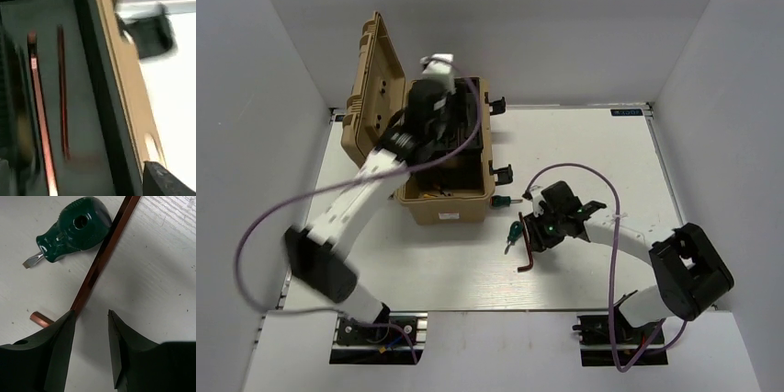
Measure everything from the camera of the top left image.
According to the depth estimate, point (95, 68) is 35 cm from the camera.
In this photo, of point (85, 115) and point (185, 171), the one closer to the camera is point (85, 115).
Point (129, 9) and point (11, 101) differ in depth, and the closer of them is point (11, 101).
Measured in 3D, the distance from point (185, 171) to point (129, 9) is 26 cm.
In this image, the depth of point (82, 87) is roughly 36 cm.
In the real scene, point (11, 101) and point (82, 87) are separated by 8 cm, point to point.
